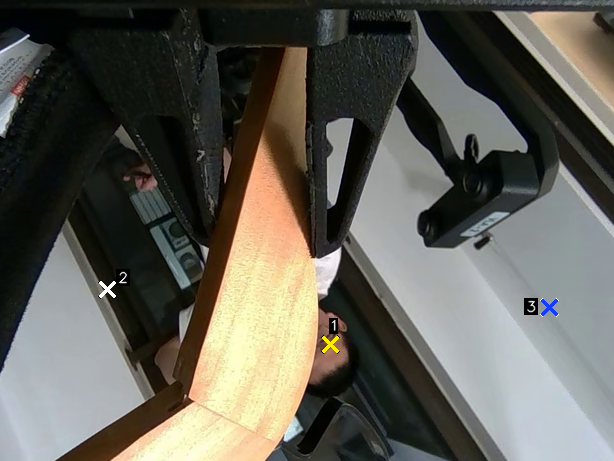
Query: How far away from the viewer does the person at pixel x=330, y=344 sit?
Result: 100.5 cm or so.
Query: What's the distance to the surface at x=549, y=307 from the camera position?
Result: Around 116.9 cm.
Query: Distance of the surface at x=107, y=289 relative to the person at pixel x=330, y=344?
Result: About 73.9 cm.
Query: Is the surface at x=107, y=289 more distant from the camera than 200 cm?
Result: No
